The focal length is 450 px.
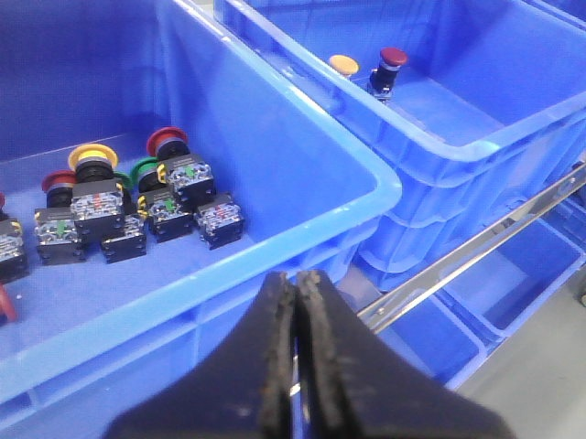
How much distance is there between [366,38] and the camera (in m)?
0.66

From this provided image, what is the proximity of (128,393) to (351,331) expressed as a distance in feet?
0.59

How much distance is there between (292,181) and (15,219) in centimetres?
22.3

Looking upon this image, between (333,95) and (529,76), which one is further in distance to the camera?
(529,76)

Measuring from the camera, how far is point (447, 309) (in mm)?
973

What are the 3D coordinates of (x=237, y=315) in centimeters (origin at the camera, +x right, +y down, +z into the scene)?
(-3.0, 6.1, 23.7)

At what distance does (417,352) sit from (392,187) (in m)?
0.92

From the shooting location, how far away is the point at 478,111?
71.0 centimetres

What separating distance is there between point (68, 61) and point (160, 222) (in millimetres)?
172

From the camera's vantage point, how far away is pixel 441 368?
40.15 inches

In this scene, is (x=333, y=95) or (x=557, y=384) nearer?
(x=333, y=95)

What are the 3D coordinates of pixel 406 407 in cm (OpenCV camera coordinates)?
(1.5, 2.8, 6.1)

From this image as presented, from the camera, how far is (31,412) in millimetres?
170

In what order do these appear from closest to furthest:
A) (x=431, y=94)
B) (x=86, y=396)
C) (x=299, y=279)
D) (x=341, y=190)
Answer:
1. (x=299, y=279)
2. (x=86, y=396)
3. (x=341, y=190)
4. (x=431, y=94)

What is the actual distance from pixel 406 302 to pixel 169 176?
251 millimetres

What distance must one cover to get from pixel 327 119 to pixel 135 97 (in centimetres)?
25.7

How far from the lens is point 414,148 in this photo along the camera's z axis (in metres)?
0.32

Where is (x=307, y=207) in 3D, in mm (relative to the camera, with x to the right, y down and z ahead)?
(10, 6, 340)

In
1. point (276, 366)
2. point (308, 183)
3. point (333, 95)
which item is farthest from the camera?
point (333, 95)

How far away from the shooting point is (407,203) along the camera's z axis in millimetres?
351

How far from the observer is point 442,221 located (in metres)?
0.38

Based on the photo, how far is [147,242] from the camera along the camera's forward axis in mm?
399

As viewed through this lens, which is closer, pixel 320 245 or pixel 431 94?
pixel 320 245
